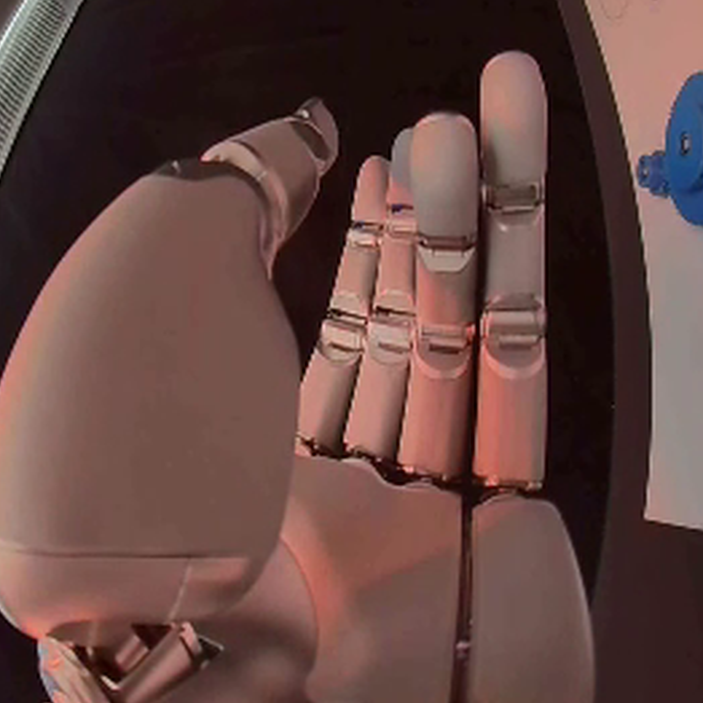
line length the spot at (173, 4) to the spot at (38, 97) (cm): 64.8
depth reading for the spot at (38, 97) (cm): 87.3
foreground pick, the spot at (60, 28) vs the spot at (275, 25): spot at (275, 25)
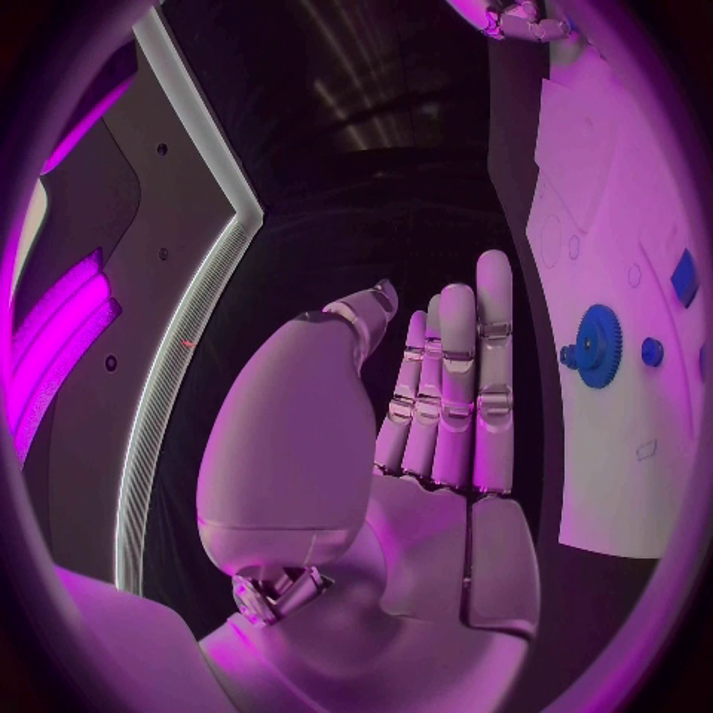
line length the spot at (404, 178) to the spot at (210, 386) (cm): 148.6
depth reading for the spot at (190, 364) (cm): 108.2
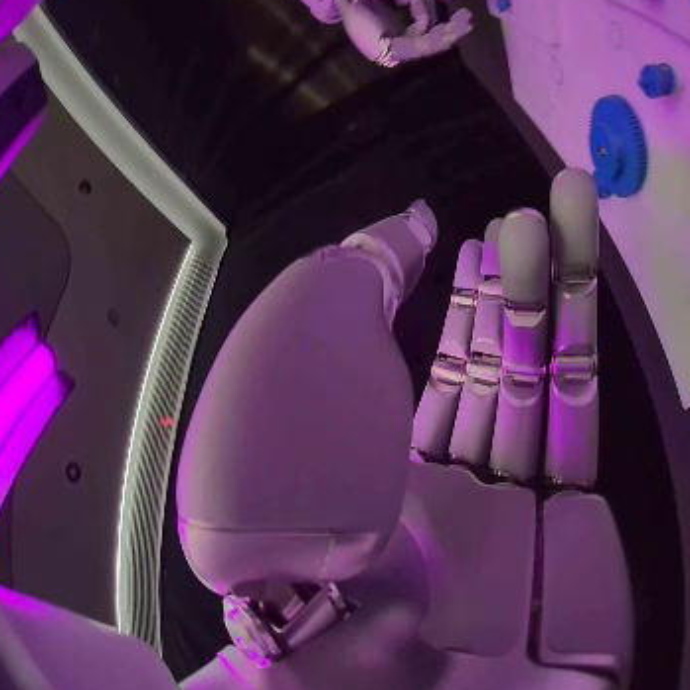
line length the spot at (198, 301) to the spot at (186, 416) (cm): 54.7
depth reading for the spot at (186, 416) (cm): 129.1
